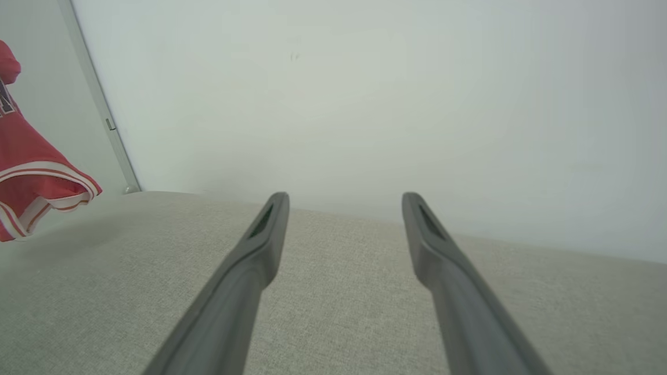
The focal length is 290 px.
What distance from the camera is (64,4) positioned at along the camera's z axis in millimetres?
708

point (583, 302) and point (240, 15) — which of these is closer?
point (583, 302)

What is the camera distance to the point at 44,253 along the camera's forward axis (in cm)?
41.2

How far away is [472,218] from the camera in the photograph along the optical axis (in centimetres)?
55.7

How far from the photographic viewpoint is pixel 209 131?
72.9 cm

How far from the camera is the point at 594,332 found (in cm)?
24.4

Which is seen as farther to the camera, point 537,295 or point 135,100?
point 135,100

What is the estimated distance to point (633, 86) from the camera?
38.4 centimetres

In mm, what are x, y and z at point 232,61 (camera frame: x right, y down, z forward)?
(-222, -276, 621)

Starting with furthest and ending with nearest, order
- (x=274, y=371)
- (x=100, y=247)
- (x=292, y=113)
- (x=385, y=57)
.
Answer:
(x=292, y=113), (x=385, y=57), (x=100, y=247), (x=274, y=371)

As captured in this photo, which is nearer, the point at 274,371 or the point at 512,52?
the point at 274,371

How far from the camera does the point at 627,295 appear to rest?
0.922 feet

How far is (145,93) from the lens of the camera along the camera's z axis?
761 millimetres

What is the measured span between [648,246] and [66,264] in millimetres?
921

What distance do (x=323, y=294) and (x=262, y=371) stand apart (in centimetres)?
9.3

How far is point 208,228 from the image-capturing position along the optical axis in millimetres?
449

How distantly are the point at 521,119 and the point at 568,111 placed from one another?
66 millimetres

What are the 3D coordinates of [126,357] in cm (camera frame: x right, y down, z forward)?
(-18.6, 15.3, 25.1)

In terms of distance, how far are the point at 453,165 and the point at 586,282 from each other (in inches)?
10.96

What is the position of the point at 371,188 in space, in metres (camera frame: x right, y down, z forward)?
(0.083, 0.003, 0.616)

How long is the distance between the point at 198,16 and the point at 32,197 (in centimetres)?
47.0

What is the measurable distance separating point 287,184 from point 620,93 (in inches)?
25.14

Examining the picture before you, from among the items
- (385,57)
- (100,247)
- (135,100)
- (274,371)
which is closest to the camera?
(274,371)
